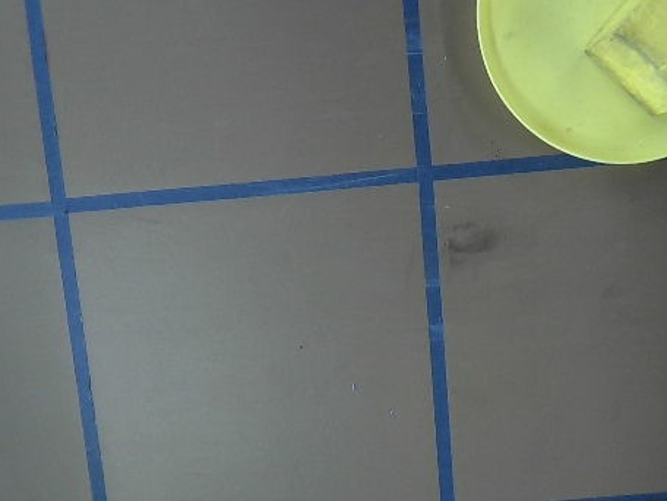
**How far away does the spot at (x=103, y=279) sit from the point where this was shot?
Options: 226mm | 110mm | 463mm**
463mm

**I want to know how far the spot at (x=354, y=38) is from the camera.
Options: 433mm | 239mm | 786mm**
433mm

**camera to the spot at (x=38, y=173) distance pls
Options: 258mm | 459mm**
459mm

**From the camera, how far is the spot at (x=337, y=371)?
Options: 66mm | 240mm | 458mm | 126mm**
458mm

